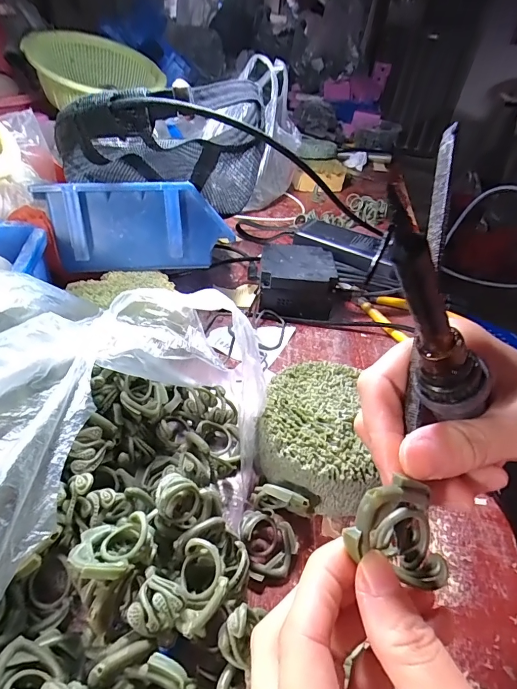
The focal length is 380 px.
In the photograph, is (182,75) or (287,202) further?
(182,75)

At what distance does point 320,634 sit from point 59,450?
12.9 centimetres

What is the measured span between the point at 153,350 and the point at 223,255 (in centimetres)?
28.3

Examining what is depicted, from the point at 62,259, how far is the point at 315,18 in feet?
3.514

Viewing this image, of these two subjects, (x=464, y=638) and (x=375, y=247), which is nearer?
(x=464, y=638)

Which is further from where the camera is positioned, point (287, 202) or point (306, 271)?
point (287, 202)

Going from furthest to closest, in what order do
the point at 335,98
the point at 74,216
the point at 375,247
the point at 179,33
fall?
the point at 335,98, the point at 179,33, the point at 375,247, the point at 74,216

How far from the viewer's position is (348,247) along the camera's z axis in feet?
1.445

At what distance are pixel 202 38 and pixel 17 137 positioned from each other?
0.836 meters

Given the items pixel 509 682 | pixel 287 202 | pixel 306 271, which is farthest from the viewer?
pixel 287 202

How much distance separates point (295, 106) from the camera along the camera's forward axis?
1013 millimetres

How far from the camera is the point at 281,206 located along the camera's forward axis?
2.104 ft

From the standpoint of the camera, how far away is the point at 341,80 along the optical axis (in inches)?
40.25

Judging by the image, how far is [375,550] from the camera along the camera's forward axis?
128 millimetres

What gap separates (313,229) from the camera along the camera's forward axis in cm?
46.5

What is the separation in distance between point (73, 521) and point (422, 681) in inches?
6.78

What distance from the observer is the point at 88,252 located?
1.180ft

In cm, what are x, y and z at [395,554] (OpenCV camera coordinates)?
(5.0, 7.7, 13.9)

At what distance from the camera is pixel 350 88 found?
1044 mm

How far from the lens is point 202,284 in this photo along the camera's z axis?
1.440ft

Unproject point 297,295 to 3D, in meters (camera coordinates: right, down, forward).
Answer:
(0.040, -0.051, 0.392)

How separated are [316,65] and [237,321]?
1073 mm

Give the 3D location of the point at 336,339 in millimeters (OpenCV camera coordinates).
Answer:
(80, -5, 391)
